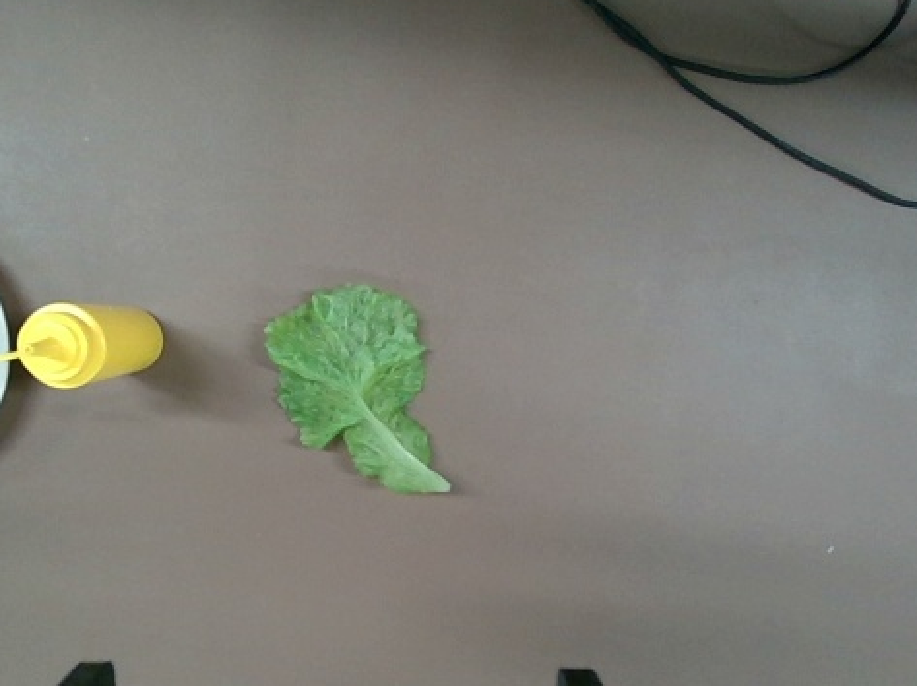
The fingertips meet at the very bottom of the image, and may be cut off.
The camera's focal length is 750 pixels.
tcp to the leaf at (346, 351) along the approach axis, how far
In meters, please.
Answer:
0.39
